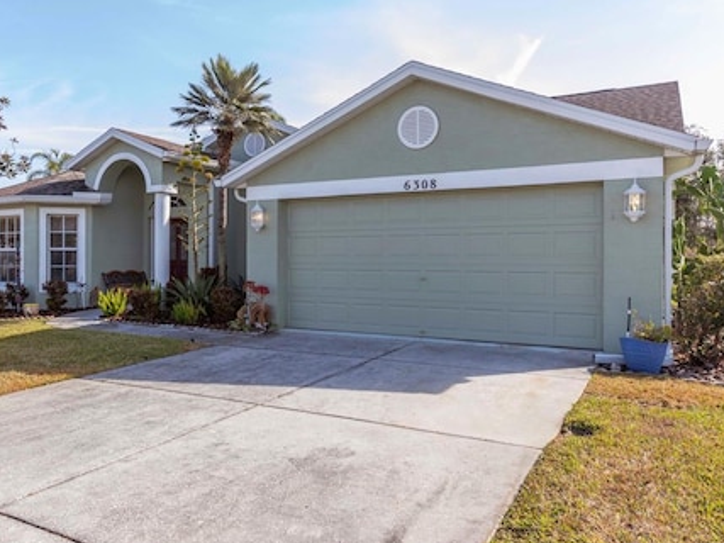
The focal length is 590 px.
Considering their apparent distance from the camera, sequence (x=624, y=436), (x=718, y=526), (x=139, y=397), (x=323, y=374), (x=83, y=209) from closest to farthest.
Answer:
(x=718, y=526), (x=624, y=436), (x=139, y=397), (x=323, y=374), (x=83, y=209)

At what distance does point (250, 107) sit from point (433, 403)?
10046mm

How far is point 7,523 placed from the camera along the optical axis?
11.6 feet

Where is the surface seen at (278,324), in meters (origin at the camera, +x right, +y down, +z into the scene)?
(-1.67, 1.05, 11.57)

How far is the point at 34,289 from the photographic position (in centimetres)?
1461

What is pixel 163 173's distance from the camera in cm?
1439

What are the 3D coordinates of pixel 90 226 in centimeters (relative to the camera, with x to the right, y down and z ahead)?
(-729, -121, 1504)

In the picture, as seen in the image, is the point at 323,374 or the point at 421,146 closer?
the point at 323,374

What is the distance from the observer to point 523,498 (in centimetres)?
412

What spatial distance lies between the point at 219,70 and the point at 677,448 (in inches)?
487

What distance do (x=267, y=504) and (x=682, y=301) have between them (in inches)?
269

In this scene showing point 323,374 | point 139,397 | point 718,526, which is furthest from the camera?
point 323,374

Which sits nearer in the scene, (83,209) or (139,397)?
(139,397)

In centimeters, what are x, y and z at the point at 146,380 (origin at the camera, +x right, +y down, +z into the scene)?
(-280, 141, 741)

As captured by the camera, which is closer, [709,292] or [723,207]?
[709,292]

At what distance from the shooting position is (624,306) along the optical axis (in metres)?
8.95

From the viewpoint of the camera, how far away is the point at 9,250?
15248 millimetres

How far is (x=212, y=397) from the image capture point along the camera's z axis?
6629 millimetres

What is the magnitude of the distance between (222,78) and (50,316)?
7.23 meters

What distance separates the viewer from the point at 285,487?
13.8 ft

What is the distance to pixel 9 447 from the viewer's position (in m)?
4.88

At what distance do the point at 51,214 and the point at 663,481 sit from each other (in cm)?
1501

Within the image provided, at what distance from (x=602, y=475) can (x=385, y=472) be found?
154cm
